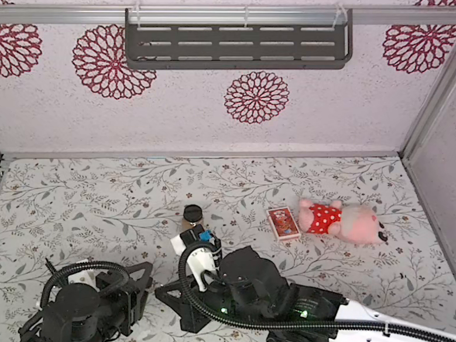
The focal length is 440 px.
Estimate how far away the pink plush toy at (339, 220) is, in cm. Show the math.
Edges: (298, 212), (380, 227)
Actual size ≈ 18.7 cm
Apparent size = √((380 − 298)² + (227 − 212)²) = 83 px
Distance from the camera = focal length × actual size / apparent size = 440 × 18.7 / 83 = 99.1 cm
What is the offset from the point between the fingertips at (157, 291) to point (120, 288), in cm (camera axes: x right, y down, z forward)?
-5.1, -2.0, -6.7
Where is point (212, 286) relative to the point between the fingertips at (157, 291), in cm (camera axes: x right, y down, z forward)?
8.6, -2.4, -7.6
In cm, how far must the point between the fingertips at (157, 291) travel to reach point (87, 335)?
16.3
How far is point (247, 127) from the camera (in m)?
1.225
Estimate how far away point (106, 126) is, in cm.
120.8
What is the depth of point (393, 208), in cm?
112.1
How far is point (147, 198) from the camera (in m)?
1.136
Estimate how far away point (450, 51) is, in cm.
103.7
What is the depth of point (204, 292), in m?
0.636
